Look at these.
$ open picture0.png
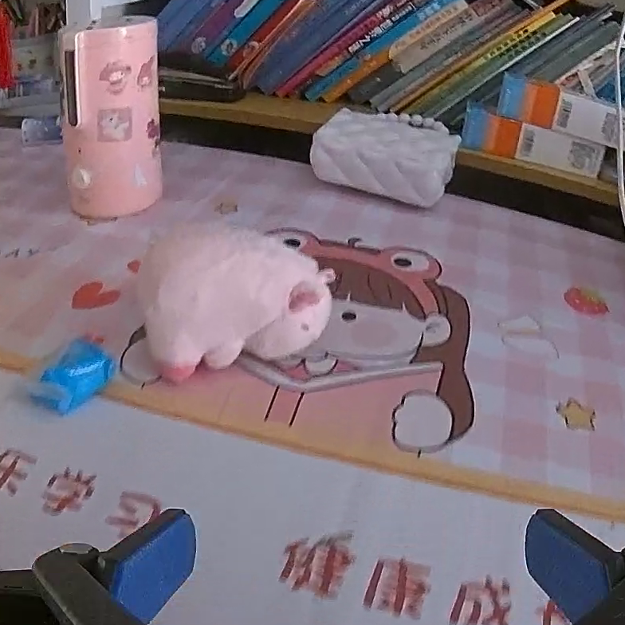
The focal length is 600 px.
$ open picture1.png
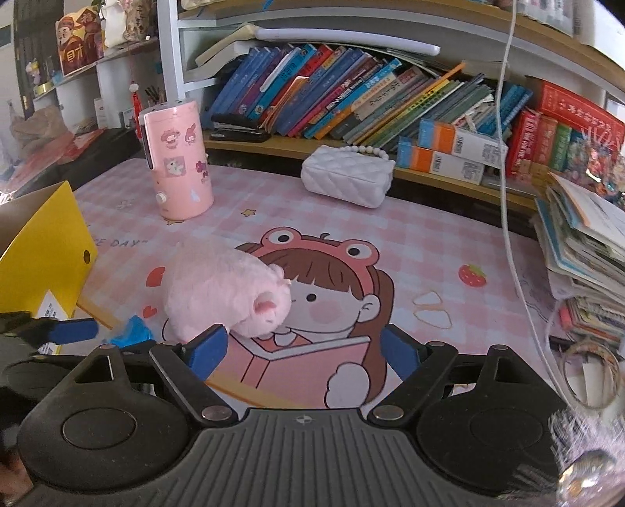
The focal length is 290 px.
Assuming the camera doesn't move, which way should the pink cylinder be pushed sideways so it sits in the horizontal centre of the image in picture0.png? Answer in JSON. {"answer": "right"}
